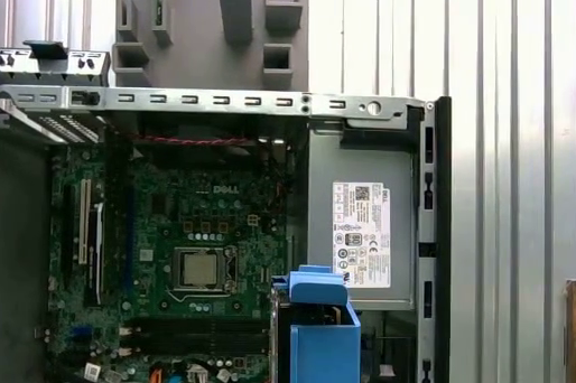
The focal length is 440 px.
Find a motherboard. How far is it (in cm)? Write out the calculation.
Pixel: (169, 243)
Endpoints: (50, 259), (285, 265)
Size in the image = √((285 − 50)² + (265 − 259)²) = 235 px
Actual size ≈ 24.2 cm
Distance from the camera = focal length × actual size ÷ size in the image = 440 × 24.2 ÷ 235 = 45.3 cm
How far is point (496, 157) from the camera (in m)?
0.495
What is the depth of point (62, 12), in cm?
47.7
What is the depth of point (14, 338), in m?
0.394
